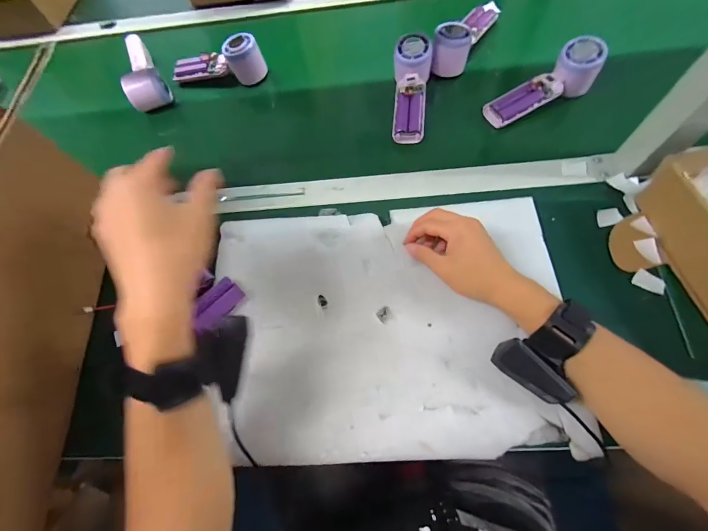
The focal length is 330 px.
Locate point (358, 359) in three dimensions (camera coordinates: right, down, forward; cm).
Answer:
(0.5, 10.4, 36.5)

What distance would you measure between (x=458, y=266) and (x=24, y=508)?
0.480 meters

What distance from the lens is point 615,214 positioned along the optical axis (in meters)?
0.400

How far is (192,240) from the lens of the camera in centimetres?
24.3

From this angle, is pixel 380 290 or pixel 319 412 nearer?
pixel 319 412

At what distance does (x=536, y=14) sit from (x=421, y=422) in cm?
77.3

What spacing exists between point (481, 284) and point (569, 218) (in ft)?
0.566

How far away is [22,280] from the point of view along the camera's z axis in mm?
313

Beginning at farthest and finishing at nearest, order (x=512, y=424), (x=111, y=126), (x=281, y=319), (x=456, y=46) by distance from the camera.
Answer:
(x=111, y=126), (x=456, y=46), (x=281, y=319), (x=512, y=424)

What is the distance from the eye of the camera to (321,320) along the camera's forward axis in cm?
38.6

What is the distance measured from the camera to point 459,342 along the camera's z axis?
0.355 metres

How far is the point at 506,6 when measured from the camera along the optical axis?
0.651 m

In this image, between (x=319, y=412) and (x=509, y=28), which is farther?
(x=509, y=28)

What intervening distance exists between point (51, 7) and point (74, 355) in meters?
0.751

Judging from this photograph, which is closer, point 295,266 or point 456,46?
point 295,266

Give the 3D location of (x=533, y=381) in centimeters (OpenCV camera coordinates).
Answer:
(16.8, 10.8, 30.8)

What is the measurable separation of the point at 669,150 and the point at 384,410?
0.425 m

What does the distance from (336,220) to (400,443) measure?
267 mm

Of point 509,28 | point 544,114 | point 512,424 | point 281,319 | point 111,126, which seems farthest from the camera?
point 111,126

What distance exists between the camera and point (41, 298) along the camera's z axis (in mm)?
331

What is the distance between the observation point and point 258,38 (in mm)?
732

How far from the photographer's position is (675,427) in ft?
0.934

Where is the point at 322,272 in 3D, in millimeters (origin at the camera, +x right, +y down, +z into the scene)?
(-39, 9, 405)
